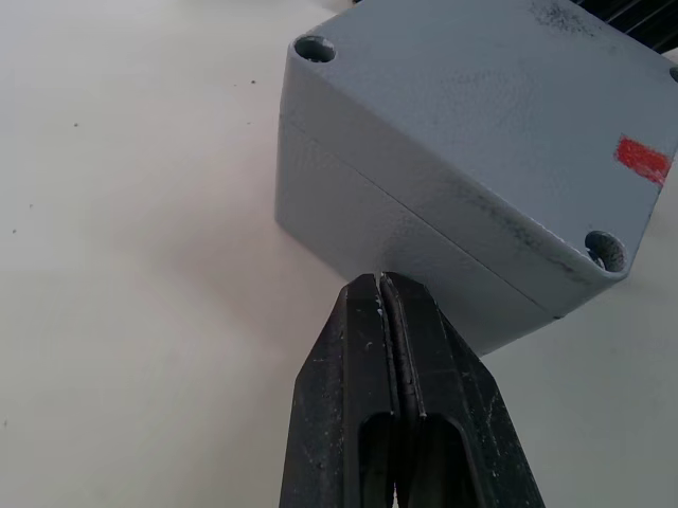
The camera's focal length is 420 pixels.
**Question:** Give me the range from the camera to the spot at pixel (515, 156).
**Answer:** 0.072 m

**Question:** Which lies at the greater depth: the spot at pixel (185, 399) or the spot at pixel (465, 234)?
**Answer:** The spot at pixel (185, 399)

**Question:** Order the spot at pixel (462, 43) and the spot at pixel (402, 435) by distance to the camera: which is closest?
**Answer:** The spot at pixel (402, 435)

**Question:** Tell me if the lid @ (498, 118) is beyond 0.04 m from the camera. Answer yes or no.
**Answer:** Yes

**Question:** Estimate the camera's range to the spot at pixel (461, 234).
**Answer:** 0.075 m

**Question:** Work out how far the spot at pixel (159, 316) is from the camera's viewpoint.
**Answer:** 0.104 m

